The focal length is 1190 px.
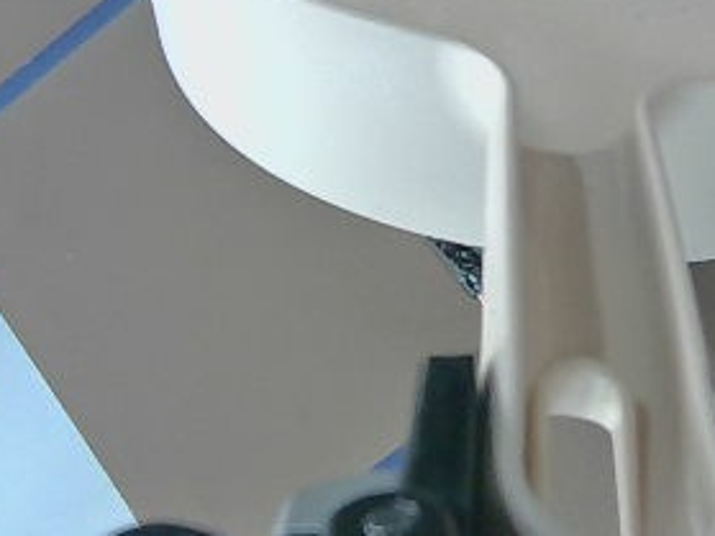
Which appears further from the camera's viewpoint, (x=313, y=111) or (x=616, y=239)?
(x=313, y=111)

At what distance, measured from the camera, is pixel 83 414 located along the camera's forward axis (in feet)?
1.84

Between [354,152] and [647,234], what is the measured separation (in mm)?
65

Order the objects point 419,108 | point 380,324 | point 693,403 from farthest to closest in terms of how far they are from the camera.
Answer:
point 380,324 → point 419,108 → point 693,403

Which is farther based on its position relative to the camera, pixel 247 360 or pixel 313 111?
pixel 247 360

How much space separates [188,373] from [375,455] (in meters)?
0.09

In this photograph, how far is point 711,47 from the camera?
9.54 inches

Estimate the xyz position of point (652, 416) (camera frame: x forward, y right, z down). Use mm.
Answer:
(152, 38, 19)

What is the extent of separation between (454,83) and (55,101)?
0.40m

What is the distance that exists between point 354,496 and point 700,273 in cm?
40.0

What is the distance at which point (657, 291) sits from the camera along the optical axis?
16.2 cm

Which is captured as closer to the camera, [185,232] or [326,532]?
[326,532]

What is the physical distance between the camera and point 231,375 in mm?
541

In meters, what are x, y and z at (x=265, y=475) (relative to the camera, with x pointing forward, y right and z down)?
(0.536, -0.039, 0.090)

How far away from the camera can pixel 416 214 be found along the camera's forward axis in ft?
0.73

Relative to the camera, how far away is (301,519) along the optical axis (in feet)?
0.39

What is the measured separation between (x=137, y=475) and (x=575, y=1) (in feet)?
1.21

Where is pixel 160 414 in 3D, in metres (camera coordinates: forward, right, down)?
(0.550, -0.087, 0.064)

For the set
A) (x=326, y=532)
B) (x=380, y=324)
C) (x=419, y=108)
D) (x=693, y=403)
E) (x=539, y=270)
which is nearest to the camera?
(x=326, y=532)

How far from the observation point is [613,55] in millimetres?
237

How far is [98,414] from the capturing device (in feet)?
1.83

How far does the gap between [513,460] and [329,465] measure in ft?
1.31

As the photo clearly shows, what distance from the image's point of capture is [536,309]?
166 mm
